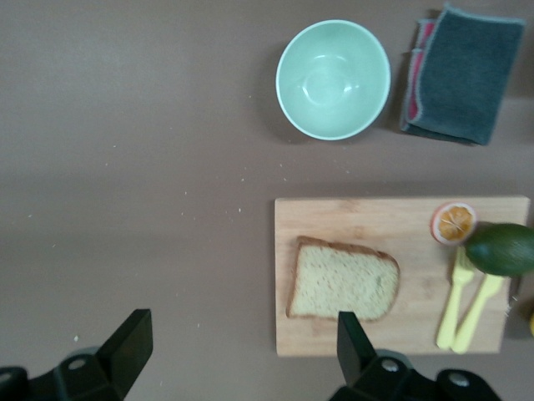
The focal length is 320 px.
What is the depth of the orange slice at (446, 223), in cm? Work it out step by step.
Actual size ≈ 5.8 cm
Endpoints: (430, 223), (476, 223)
Size in the image = 476 − 430 = 46 px
Distance from the camera = focal length × actual size ÷ size in the image = 320 × 5.8 ÷ 46 = 40.3 cm
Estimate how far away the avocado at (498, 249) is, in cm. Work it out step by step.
Actual size ≈ 6.2 cm
Endpoints: (498, 274), (499, 223)
Size in the image = √((499 − 498)² + (274 − 223)²) = 51 px
Distance from the camera = focal length × actual size ÷ size in the image = 320 × 6.2 ÷ 51 = 38.9 cm
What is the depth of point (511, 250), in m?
0.366
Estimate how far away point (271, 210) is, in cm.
43.2
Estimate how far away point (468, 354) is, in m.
0.488
